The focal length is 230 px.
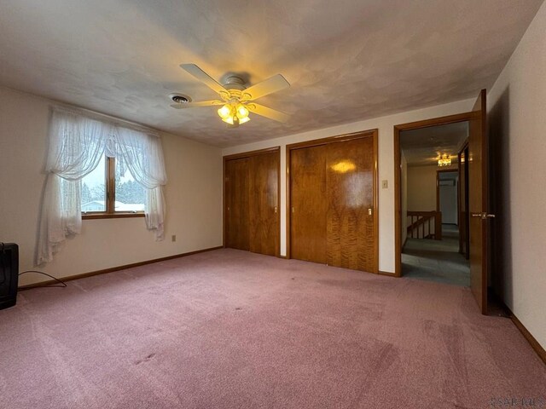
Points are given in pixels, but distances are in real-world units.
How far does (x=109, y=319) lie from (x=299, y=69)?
2.89m

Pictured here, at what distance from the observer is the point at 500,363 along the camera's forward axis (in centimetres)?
147

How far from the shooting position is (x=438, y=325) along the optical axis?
1932mm

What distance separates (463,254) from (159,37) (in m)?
6.04

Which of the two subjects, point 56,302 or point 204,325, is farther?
point 56,302

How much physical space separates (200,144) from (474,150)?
4473 mm

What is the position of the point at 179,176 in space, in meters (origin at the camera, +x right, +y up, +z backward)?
(-1.83, 0.54, -4.43)

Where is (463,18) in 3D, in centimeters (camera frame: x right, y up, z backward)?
(131, 128, -155)

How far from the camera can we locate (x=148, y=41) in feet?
5.82

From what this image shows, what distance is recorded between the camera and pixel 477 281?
2322 mm

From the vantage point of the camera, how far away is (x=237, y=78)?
2191 mm

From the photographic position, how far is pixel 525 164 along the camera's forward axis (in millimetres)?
1754

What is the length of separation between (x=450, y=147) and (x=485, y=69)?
3958mm

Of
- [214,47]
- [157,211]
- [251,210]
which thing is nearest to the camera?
[214,47]

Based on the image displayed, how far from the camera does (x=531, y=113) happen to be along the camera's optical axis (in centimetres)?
166

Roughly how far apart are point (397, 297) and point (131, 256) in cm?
390

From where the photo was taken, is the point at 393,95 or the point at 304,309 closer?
the point at 304,309

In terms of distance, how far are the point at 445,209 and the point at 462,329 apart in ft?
39.2

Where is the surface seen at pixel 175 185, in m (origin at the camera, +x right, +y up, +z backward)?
(-1.88, 0.37, -4.34)

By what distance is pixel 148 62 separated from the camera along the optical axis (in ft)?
6.68

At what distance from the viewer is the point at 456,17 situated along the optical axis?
1551mm

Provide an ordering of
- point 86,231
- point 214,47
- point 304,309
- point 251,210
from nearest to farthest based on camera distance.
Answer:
point 214,47
point 304,309
point 86,231
point 251,210
